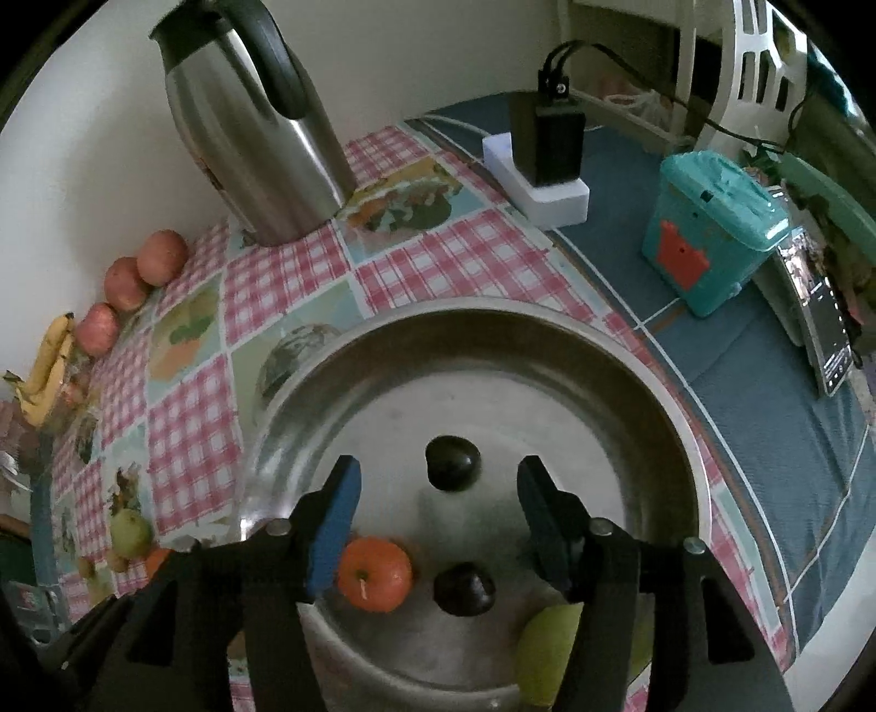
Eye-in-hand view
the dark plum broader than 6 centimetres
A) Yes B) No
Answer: B)
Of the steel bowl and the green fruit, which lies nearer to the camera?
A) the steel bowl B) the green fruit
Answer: B)
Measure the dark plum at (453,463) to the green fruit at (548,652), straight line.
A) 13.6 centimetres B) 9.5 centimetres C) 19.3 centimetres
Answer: B)
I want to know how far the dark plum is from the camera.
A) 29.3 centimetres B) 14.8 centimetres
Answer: B)
